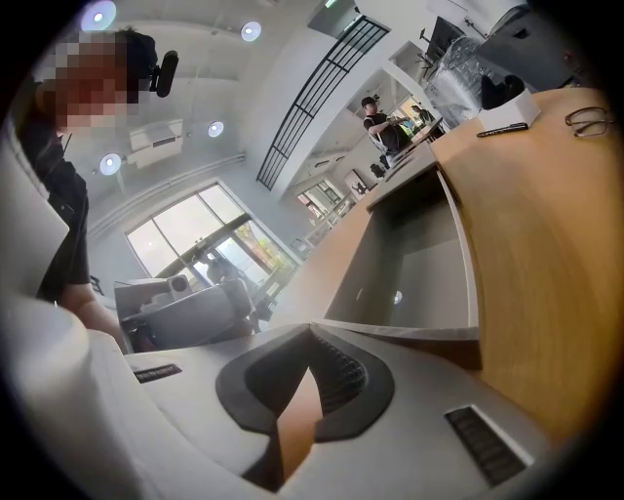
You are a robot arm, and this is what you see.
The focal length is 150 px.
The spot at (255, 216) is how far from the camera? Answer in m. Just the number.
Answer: 5.887
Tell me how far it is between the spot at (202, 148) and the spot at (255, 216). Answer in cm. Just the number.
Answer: 403.1
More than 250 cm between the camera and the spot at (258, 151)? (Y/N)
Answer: Y
